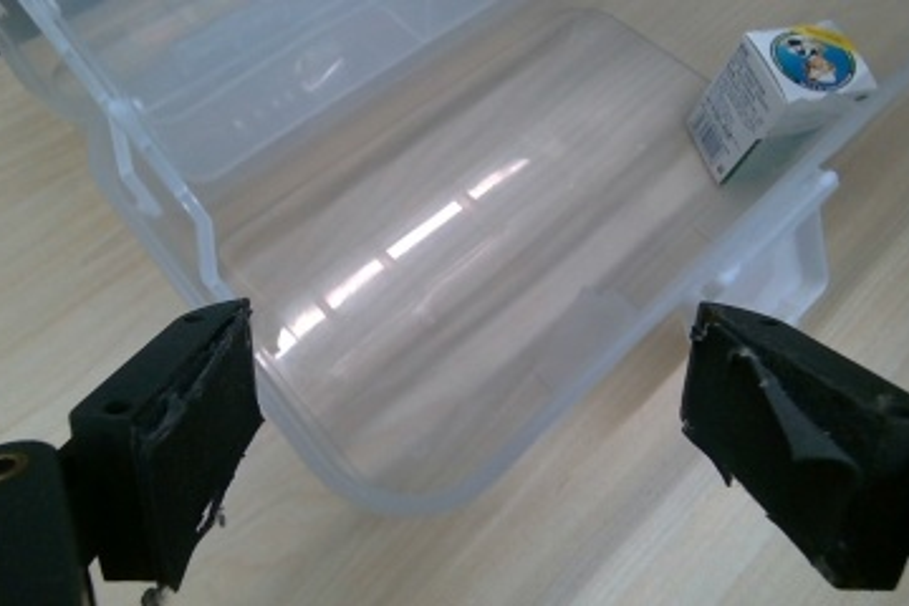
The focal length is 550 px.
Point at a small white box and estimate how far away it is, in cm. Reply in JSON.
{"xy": [791, 82], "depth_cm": 24.7}
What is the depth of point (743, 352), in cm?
8.0
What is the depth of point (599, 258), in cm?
28.8
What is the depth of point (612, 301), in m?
0.28
